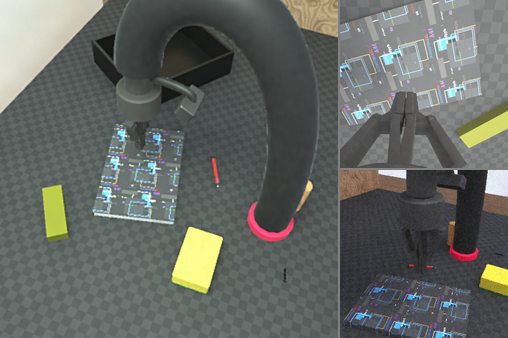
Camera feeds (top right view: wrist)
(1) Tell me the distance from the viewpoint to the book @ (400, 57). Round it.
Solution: 0.25 meters
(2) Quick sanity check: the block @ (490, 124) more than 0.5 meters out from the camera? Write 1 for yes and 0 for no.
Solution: 0
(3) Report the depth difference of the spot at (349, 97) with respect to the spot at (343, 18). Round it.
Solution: 0.04 meters
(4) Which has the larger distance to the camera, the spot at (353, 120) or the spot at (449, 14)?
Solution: The spot at (353, 120)
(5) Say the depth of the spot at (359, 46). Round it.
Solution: 0.23 meters
